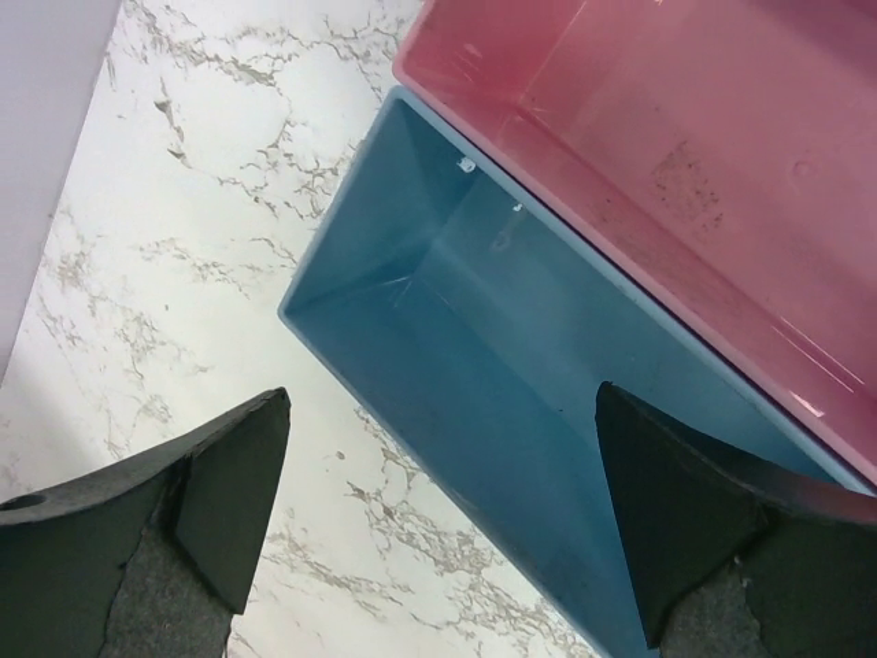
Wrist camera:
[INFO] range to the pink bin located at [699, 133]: 6 inches
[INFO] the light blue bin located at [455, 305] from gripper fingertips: 2 inches
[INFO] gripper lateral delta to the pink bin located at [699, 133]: Right: 3 inches
